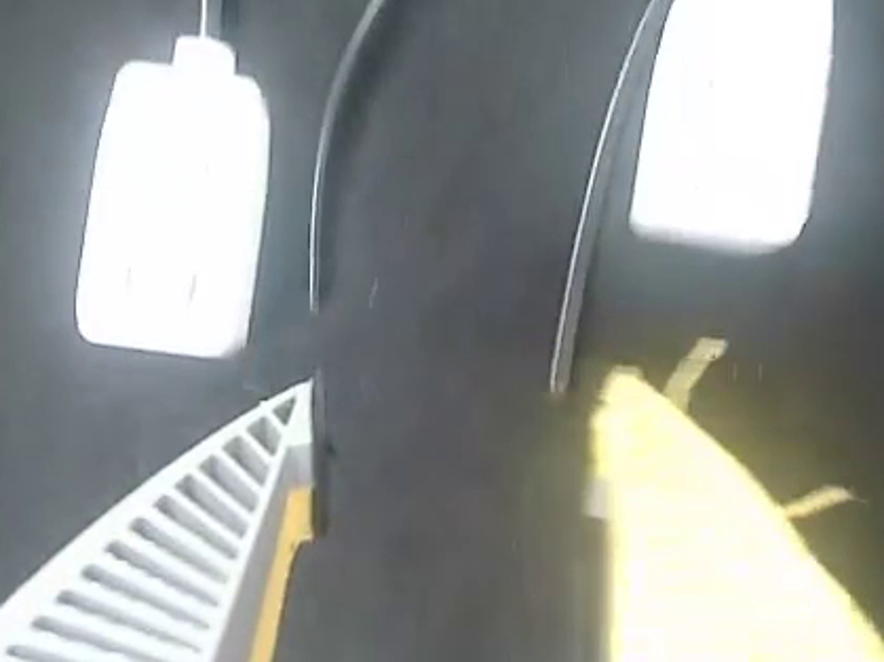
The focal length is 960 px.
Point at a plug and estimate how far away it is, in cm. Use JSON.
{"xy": [180, 169], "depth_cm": 18.3}
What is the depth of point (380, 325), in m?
0.194
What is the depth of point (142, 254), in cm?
18.3
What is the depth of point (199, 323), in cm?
18.4
